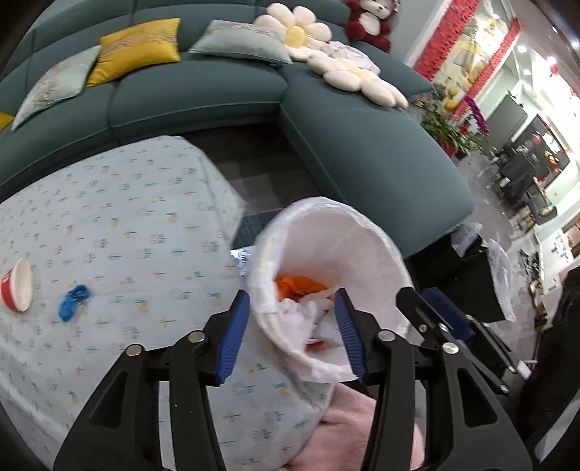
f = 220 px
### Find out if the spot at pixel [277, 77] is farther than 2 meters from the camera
nope

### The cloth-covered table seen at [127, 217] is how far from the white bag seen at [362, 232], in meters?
0.386 meters

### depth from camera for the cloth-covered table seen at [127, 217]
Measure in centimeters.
27.3 centimeters

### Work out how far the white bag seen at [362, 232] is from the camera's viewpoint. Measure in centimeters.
37.1 centimeters

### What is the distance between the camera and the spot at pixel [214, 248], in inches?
11.5 inches

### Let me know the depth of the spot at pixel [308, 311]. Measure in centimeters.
40.8 centimeters

